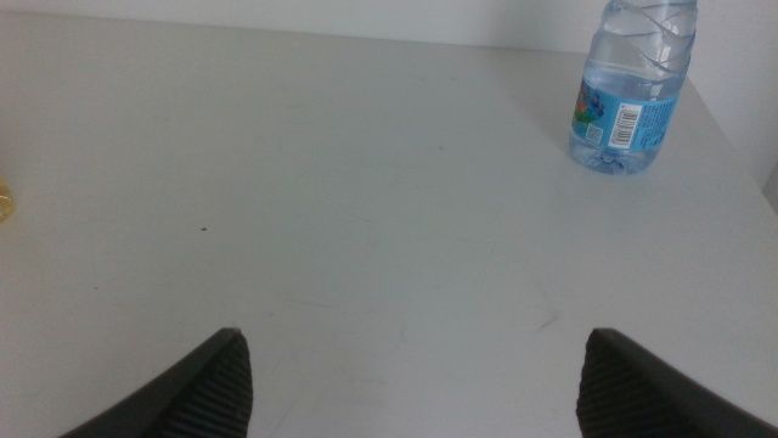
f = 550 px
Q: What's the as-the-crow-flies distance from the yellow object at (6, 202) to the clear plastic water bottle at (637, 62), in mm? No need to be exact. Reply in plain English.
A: In the real scene, the yellow object at (6, 202) and the clear plastic water bottle at (637, 62) are separated by 420 mm, point to point.
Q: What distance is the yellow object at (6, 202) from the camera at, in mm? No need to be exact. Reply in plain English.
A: Measured from the camera, the yellow object at (6, 202) is 357 mm away.
